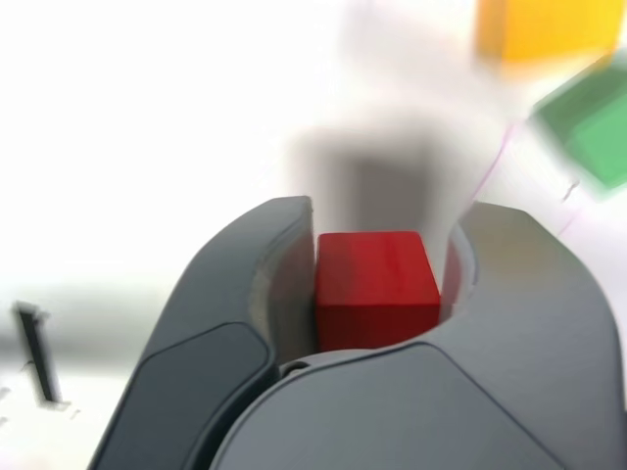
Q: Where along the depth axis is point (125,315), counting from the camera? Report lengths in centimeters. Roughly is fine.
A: 31cm from the camera.
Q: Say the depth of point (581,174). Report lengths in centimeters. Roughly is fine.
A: 21cm, roughly.
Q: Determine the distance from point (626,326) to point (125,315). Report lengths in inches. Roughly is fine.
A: It comes to 15in.
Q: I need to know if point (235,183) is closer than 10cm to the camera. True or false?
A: False
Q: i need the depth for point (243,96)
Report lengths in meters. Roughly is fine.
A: Depth: 0.21m.
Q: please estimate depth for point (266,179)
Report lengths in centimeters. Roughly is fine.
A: Looks like 23cm.
